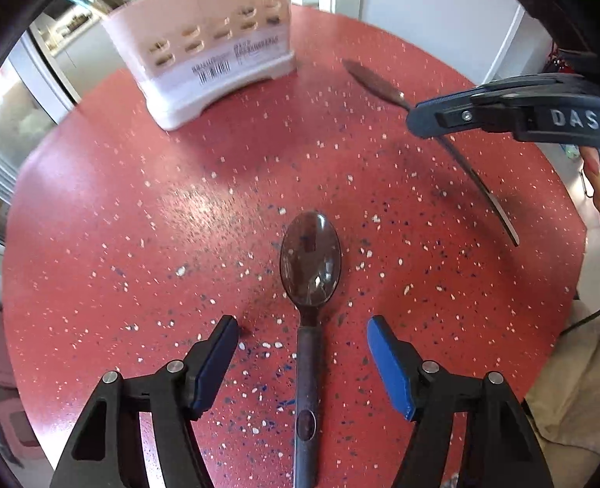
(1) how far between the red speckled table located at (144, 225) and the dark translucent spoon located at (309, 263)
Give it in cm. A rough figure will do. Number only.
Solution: 14
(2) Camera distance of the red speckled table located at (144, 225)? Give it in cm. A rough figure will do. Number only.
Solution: 16
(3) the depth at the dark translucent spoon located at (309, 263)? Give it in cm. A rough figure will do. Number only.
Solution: 14
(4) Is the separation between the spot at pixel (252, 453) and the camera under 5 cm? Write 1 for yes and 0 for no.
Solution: 0
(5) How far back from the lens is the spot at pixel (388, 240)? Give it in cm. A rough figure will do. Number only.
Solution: 16
